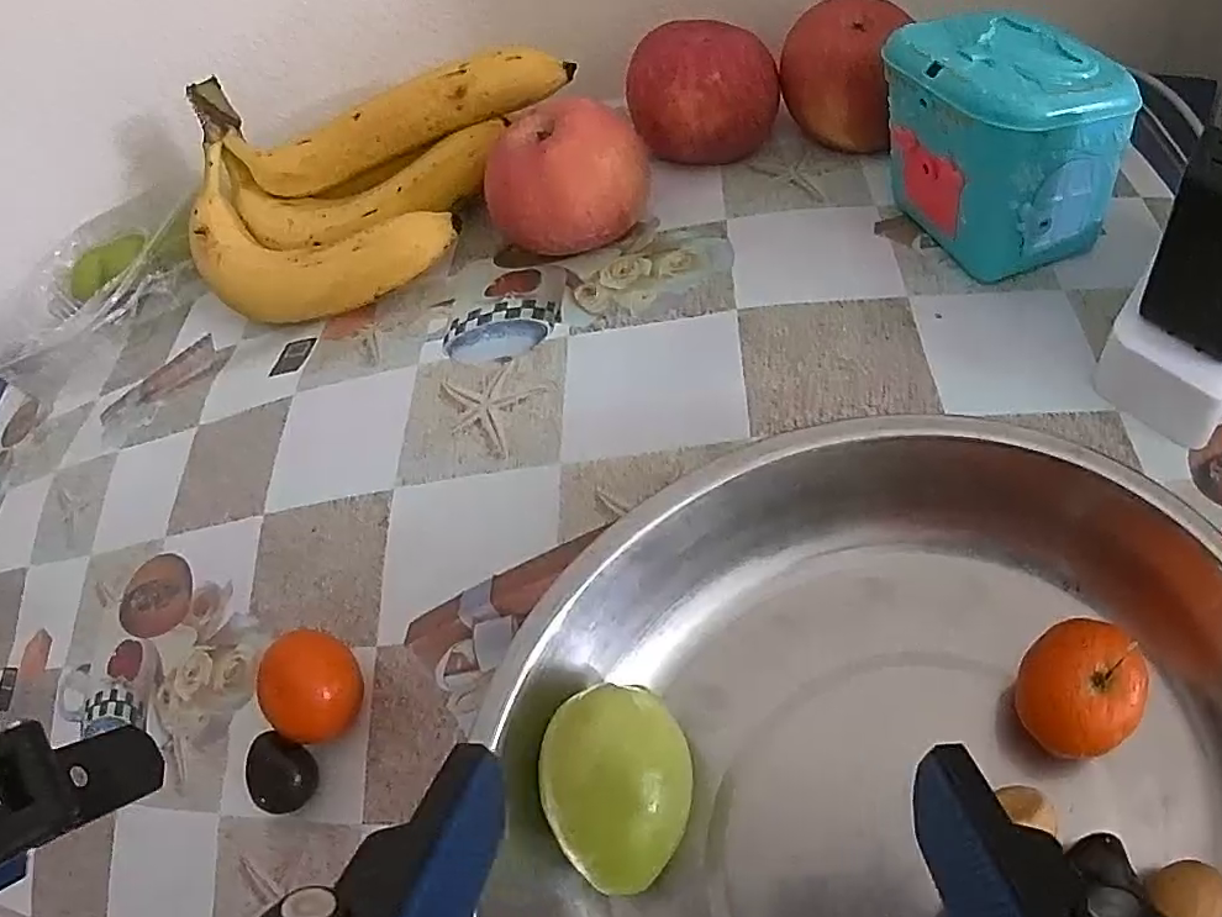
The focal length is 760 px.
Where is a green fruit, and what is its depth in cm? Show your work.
Pixel: (619, 789)
Edges: (537, 789), (694, 789)
Size in pixels = 694 - 537 = 157 px
Physical size ~ 3.9 cm
Distance from the camera = focal length * physical size / size in pixels = 760 * 3.9 / 157 = 18.9 cm
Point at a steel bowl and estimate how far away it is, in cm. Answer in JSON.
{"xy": [832, 443], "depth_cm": 20.7}
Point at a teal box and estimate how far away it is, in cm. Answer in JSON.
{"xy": [1011, 141], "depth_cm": 20.7}
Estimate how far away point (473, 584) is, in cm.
24.3
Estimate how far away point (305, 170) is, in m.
0.31
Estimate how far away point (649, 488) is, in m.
0.25
